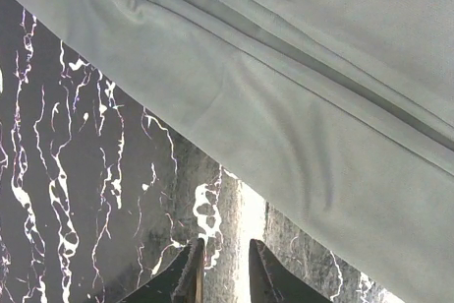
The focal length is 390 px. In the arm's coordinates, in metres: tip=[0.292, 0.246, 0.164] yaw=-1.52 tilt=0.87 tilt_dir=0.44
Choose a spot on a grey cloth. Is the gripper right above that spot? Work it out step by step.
Grey cloth: at (367, 90)
Spot straight below the gripper: (311, 209)
Gap right in the picture ≈ 0.038 m
Gap up in the picture ≈ 0.083 m
Picture right, in the arm's axes = (cos(yaw), sin(yaw)) = (cos(-1.52), sin(-1.52)) = (0.051, -0.999)
Picture up, in the arm's axes = (-sin(yaw), cos(yaw)) = (0.999, 0.051)
Move = gap right × picture right + gap up × picture up = 0.038 × (0.051, -0.999) + 0.083 × (0.999, 0.051) = (0.085, -0.034) m
New position = tip + move = (0.292, 0.246) + (0.085, -0.034) = (0.377, 0.212) m
Distance to move = √(0.085² + (-0.034)²) = 0.092 m
Lined up (within 0.02 m)? 0.092 ≥ 0.02, so no
